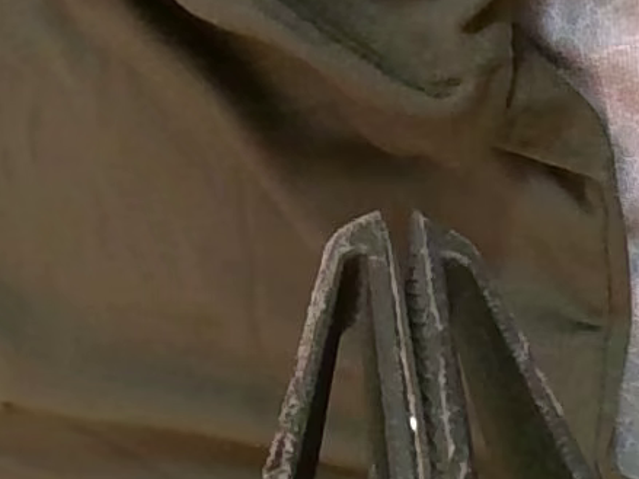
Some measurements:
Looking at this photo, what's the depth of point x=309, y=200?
23.8 cm

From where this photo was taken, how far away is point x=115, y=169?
28.5 cm

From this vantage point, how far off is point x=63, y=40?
28.3 cm

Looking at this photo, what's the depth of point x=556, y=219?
20.4 cm

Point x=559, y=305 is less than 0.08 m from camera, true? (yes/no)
no

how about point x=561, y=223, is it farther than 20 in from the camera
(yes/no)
no

